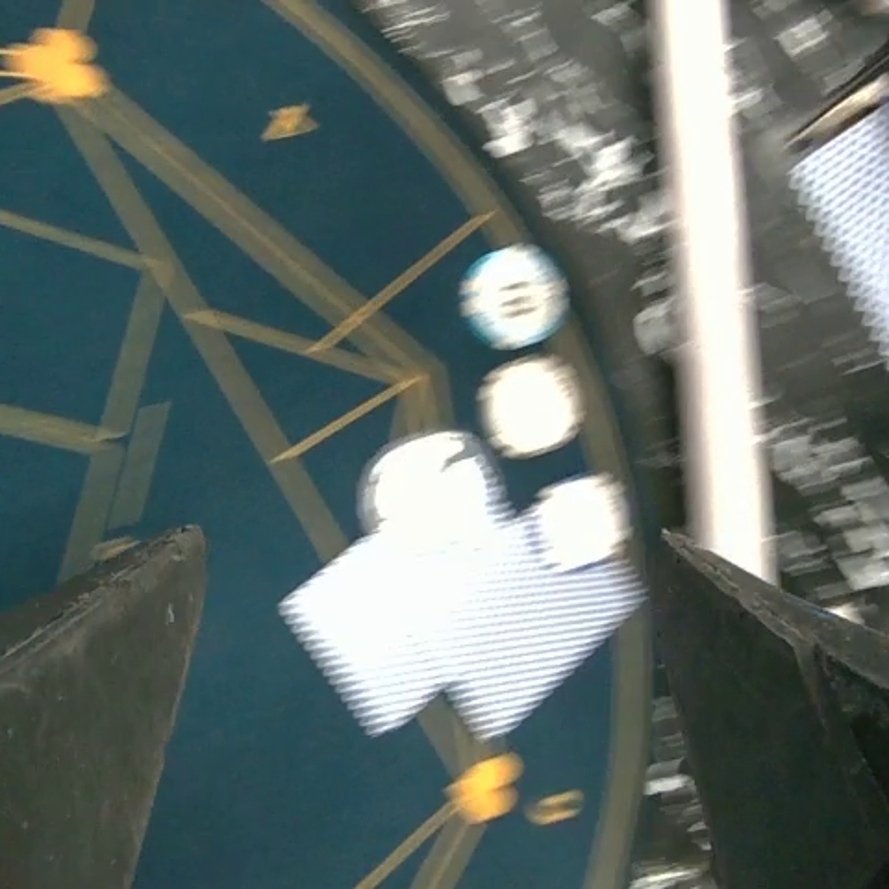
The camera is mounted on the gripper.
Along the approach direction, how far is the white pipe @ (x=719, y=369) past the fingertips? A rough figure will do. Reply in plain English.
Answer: 0.17 meters ahead.
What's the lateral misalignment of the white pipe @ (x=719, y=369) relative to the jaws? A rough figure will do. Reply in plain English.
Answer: That's 0.13 meters to the right.
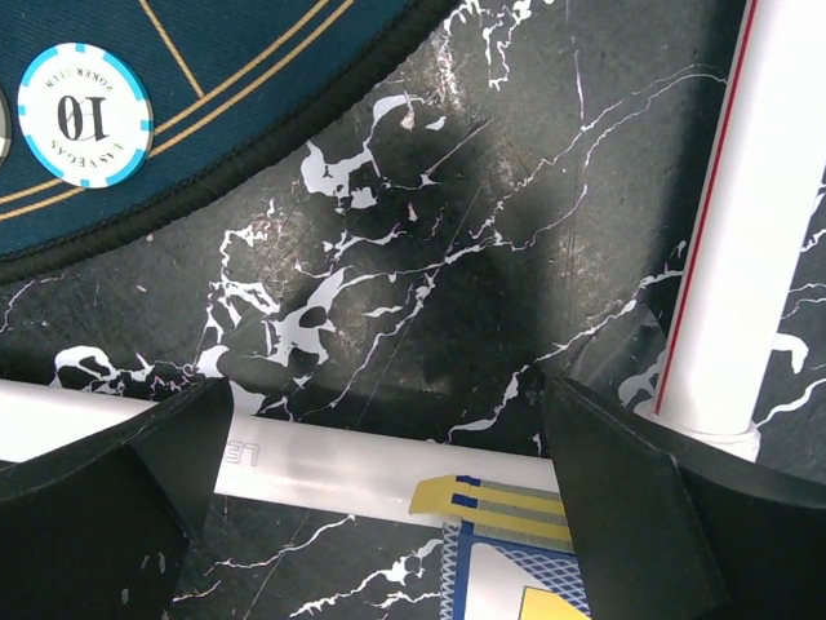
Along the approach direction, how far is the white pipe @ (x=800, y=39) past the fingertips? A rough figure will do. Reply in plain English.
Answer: 0.05 meters ahead.
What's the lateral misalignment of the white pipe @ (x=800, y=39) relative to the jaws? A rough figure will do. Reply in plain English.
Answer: That's 0.10 meters to the right.
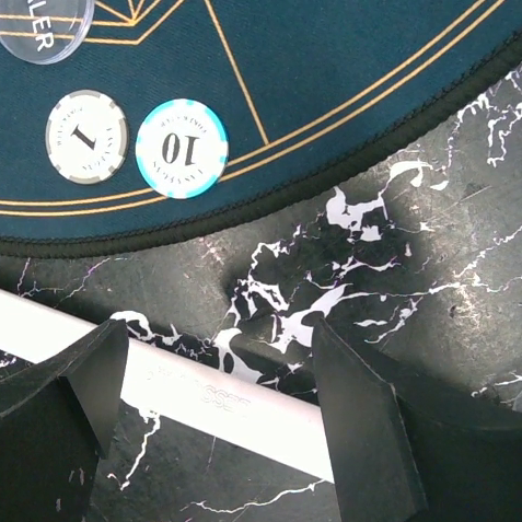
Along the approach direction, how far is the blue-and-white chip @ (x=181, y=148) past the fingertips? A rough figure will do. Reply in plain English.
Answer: 0.08 meters ahead.
